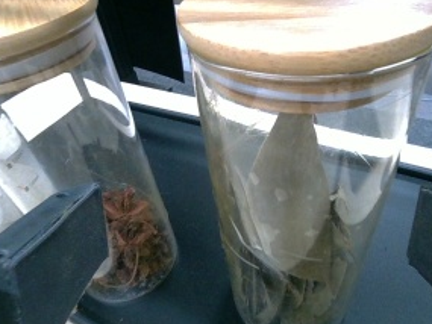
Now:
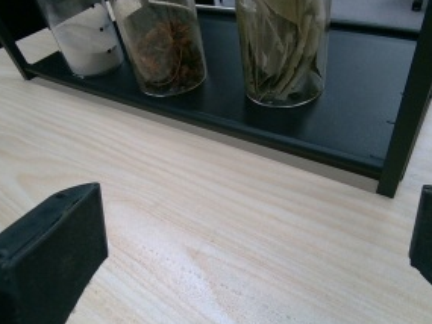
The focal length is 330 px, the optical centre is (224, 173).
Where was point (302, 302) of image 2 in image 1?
out of view
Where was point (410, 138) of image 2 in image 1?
out of view
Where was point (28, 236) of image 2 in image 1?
on the gripper
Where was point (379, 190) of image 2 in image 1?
out of view
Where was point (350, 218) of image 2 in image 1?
out of view
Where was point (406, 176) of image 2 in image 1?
out of view
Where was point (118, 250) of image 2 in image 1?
out of view
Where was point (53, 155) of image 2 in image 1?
out of view
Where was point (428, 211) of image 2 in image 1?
on the gripper
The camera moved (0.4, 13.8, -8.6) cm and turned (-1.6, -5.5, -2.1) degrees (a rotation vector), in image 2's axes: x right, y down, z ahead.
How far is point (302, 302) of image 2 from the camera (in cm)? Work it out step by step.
Same point in image 1: out of view, so can't triangulate
Depth ~ 15.7 cm
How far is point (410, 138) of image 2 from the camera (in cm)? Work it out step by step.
Same point in image 1: out of view, so can't triangulate
Depth ~ 16.3 cm
